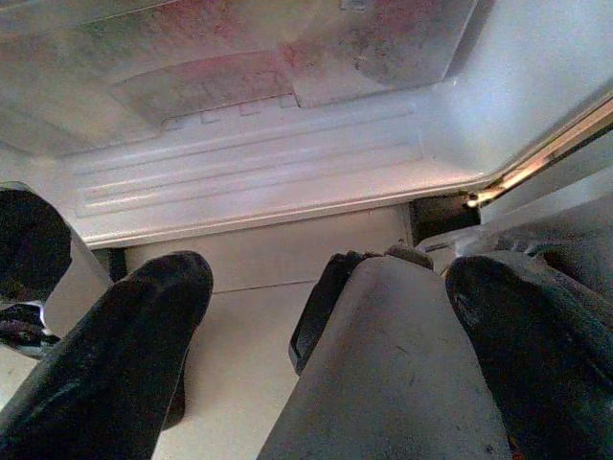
The image puts the point at [117, 381] at a depth of 2.4 inches.
The point at [122, 255] and the point at [316, 135] are 12.8 inches apart.
The point at [316, 135] has a depth from the camera of 16.9 inches.
